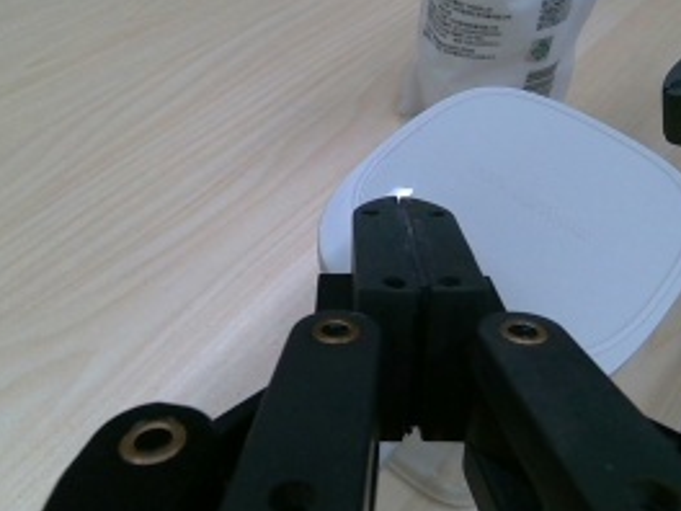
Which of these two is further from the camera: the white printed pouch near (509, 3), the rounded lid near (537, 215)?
The white printed pouch.

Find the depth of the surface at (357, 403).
6.3 centimeters.

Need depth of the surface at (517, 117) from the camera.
14.2 centimeters.

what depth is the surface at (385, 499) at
20.0 centimeters.

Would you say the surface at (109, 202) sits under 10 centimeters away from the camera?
No.

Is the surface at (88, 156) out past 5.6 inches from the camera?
Yes.

